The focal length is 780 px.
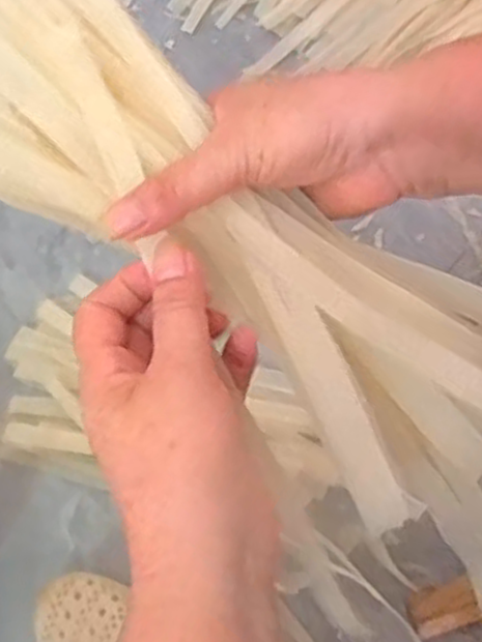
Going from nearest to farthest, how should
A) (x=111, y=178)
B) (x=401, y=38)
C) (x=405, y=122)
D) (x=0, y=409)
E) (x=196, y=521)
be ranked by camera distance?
(x=196, y=521), (x=405, y=122), (x=111, y=178), (x=0, y=409), (x=401, y=38)

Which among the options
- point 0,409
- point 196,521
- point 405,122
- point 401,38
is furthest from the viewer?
point 401,38

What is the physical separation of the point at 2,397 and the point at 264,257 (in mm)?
486

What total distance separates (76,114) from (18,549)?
1.568ft

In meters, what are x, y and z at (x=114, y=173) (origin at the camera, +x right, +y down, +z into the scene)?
(-0.054, -0.063, 0.325)

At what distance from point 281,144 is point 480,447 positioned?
152 millimetres

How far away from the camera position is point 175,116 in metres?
0.323

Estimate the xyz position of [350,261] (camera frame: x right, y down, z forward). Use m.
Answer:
(0.047, -0.026, 0.331)

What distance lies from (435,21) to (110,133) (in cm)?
62.0

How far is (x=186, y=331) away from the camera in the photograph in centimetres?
29.1

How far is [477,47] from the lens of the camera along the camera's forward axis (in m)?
0.288

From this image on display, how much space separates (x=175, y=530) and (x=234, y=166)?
136 mm

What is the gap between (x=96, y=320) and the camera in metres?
0.322

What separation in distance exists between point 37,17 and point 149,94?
0.058m

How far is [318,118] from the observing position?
29.6 centimetres

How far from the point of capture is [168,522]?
265mm

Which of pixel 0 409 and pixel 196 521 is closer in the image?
pixel 196 521

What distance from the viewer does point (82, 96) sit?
0.322m

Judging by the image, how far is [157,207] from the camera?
305 mm

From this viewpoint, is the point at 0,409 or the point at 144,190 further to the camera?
the point at 0,409

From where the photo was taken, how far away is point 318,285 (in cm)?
30.8

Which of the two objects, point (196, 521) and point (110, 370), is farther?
point (110, 370)

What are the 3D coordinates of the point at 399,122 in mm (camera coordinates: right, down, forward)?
(61, -77, 294)
